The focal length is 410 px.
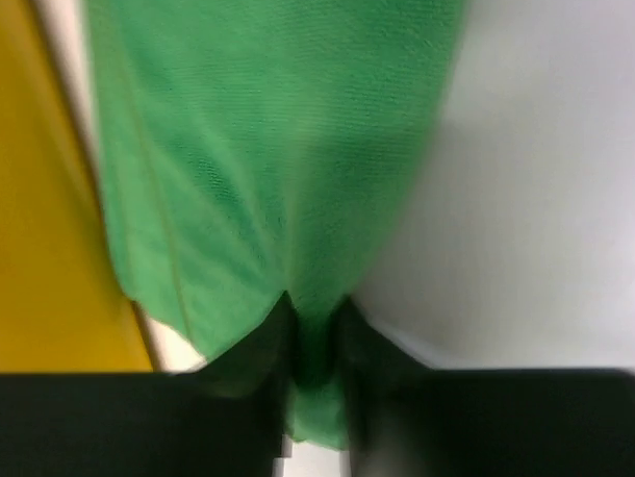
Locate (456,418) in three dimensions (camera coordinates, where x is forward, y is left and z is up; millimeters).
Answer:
(31, -11, -14)

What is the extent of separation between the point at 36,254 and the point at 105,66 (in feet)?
0.297

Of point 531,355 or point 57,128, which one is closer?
point 531,355

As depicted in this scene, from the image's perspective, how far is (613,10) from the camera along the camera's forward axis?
0.268 feet

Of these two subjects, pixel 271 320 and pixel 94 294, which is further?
pixel 94 294

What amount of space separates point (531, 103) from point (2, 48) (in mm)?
211

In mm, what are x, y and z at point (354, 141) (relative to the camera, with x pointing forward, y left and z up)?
(111, -10, 26)

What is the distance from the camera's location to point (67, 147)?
0.201 m

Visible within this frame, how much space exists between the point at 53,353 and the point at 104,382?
20.0 cm

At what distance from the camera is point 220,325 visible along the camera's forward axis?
0.595 ft

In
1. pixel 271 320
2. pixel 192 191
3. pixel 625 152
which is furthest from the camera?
pixel 192 191

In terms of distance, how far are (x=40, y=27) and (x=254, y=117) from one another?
140mm

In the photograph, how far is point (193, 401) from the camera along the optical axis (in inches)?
1.37

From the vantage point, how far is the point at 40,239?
0.191 m

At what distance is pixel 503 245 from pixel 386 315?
47mm

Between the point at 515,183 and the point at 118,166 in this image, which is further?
the point at 118,166

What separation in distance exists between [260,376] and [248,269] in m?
0.087

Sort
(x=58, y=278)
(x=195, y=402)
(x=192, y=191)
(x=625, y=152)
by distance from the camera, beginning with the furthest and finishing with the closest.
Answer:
(x=58, y=278) → (x=192, y=191) → (x=625, y=152) → (x=195, y=402)

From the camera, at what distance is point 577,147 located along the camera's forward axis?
0.304 feet

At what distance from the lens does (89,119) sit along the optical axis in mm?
200

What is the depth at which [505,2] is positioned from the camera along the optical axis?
9.1 cm

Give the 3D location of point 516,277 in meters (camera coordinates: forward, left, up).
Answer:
(0.111, -0.055, -0.011)

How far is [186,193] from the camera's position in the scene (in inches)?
6.42
